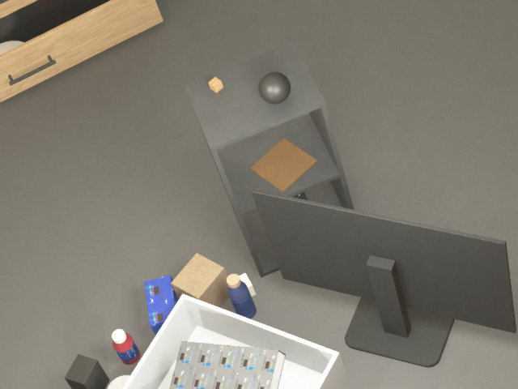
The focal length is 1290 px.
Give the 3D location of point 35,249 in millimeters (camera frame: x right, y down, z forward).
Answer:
(-560, 137, 3214)

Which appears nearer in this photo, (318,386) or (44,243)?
(318,386)

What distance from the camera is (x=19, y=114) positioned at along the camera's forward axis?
3511 mm

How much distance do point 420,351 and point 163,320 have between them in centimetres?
58.2

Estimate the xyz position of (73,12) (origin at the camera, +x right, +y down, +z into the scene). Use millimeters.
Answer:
(-534, -522, 3692)

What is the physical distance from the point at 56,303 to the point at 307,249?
0.711 m

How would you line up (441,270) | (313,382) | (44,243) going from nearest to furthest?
(441,270) → (313,382) → (44,243)

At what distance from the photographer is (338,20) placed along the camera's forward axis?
11.356 ft

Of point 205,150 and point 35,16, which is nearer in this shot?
point 205,150

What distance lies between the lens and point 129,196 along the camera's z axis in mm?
3250

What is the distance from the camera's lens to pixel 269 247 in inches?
119.91

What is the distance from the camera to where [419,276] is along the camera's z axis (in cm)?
263.9

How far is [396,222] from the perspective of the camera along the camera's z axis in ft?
8.221

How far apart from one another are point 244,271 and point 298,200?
1.610ft

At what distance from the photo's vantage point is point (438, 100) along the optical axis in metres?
3.219

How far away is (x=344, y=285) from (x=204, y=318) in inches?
13.43

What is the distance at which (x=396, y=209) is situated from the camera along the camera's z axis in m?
3.046
